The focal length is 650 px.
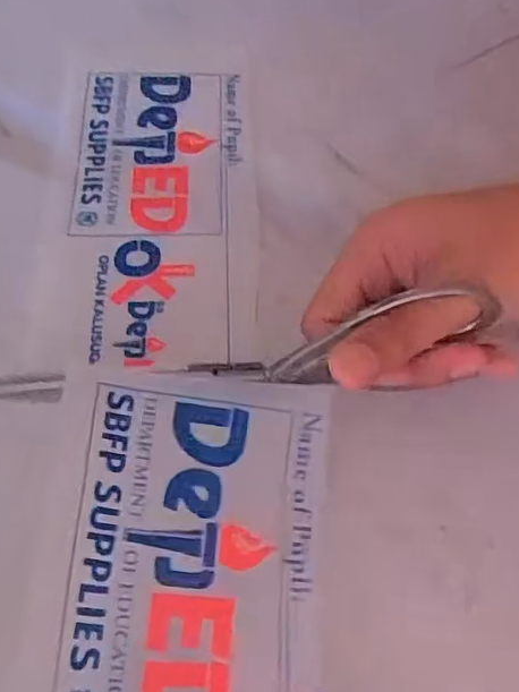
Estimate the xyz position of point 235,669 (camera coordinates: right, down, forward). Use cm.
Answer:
(-0.9, 12.2, 24.5)

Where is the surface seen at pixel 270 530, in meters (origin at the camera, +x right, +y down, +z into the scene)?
(0.005, 0.077, 0.271)

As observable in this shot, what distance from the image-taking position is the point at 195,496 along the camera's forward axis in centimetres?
26.8

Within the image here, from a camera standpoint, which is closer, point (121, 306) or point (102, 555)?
point (102, 555)

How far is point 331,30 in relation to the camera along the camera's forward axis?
448 millimetres

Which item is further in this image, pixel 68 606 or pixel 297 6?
pixel 297 6

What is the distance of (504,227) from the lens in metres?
0.269

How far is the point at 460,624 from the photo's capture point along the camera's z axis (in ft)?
0.888

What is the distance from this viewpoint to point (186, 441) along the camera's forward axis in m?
0.274

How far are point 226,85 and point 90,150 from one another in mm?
98

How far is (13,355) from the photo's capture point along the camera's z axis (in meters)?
0.322

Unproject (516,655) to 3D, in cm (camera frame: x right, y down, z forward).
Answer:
(10.6, 12.7, 26.7)

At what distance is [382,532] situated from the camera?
28.1cm

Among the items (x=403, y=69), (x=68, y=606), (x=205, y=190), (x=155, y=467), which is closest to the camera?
(x=68, y=606)

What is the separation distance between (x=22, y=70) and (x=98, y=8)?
80 mm

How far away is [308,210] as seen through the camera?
37.1 centimetres

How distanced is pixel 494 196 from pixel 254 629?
0.205 metres

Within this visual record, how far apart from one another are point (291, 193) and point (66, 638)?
0.258 meters

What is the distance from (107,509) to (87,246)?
0.524 ft

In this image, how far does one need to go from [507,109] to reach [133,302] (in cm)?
28.8

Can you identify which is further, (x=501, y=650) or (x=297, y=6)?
(x=297, y=6)

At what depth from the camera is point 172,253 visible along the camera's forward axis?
0.353 metres

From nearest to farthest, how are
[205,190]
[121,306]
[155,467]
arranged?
[155,467]
[121,306]
[205,190]
